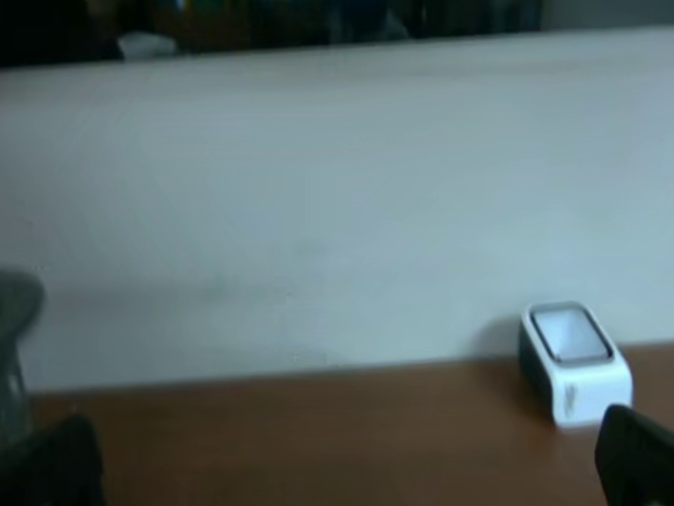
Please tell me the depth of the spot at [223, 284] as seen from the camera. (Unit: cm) About 62.3 cm.
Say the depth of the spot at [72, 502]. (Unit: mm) 89 mm.
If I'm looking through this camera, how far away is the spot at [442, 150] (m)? Roughly 0.555 m.
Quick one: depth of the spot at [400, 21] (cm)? Its depth is about 56.9 cm.
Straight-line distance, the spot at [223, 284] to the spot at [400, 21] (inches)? That's roughly 14.6 in.
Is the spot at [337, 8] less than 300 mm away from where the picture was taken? Nope.
